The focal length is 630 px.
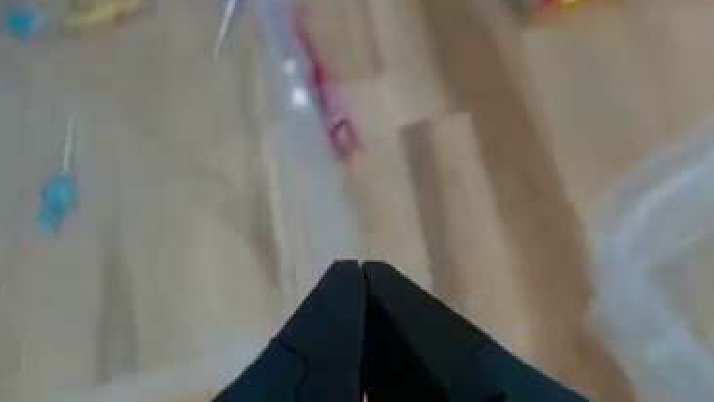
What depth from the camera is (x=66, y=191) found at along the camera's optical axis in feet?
1.365

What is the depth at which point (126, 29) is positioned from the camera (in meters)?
0.454

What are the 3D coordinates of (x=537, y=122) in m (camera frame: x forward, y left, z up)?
(0.386, -0.108, 0.048)

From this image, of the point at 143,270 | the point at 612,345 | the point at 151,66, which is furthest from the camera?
the point at 151,66

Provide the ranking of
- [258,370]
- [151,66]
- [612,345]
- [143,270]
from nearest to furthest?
[258,370], [612,345], [143,270], [151,66]

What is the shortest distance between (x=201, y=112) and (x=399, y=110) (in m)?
0.135

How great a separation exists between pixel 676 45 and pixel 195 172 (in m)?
0.309

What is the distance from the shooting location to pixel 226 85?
0.425m

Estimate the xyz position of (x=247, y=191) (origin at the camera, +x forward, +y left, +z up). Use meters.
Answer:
(0.398, 0.071, 0.006)

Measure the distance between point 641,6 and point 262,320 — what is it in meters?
0.304

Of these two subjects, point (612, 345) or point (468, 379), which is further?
point (612, 345)

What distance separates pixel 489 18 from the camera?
0.413 m

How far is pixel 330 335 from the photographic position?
76mm

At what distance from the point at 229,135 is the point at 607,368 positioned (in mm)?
261

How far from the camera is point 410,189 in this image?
38.3 cm

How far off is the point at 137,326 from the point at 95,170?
0.378 ft

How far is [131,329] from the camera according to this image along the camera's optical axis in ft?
1.241

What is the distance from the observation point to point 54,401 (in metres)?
0.370

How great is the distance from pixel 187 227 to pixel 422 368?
345 mm

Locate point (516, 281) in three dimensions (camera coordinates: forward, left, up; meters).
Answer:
(0.357, -0.088, -0.045)

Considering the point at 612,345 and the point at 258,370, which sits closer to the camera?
the point at 258,370

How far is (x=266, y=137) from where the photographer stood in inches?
16.05

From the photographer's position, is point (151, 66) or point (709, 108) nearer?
point (709, 108)
